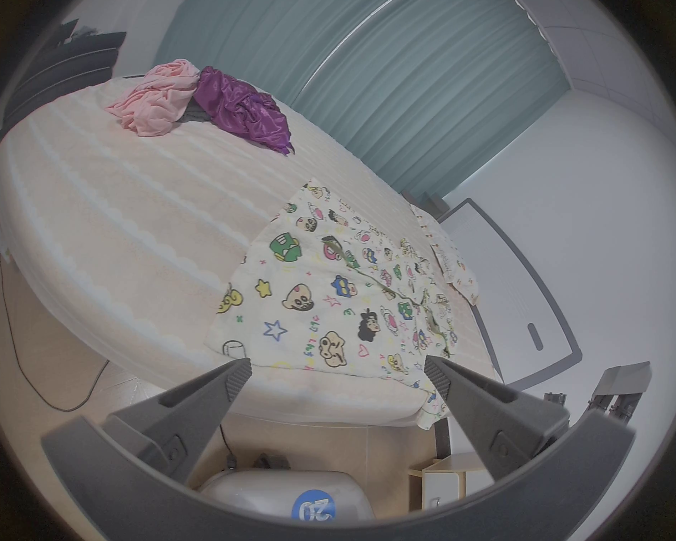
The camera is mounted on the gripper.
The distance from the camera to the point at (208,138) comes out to 29.4 centimeters.
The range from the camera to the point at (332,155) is 82.7 centimeters.
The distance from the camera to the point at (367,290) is 34.9 centimeters.
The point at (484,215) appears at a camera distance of 121.2 centimeters.
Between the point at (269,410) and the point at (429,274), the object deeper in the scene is the point at (429,274).
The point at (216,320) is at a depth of 15.8 centimeters.
